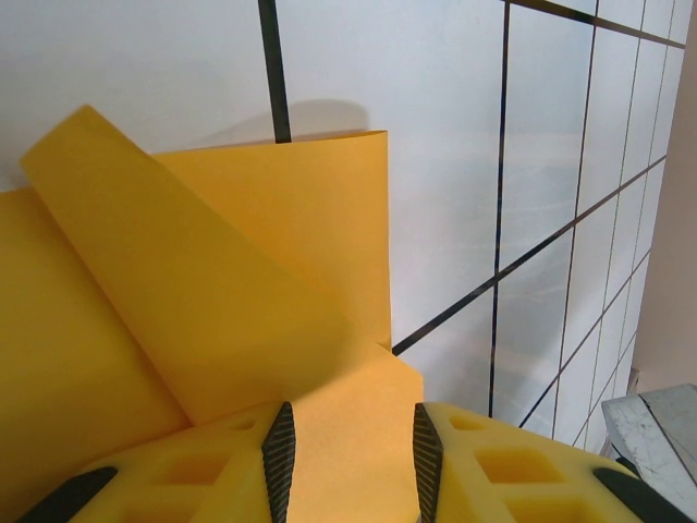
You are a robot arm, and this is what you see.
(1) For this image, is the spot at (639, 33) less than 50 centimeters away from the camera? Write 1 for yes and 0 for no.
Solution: 1
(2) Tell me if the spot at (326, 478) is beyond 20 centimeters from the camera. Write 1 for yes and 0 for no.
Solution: 0
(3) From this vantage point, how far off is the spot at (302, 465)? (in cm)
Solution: 10.0 centimeters, roughly.
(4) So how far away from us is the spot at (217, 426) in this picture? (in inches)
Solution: The spot at (217, 426) sits about 3.0 inches away.
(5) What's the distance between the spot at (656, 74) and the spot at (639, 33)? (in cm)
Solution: The distance is about 7.8 centimeters.
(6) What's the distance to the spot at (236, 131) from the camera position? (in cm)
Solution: Close to 7.7 centimeters.
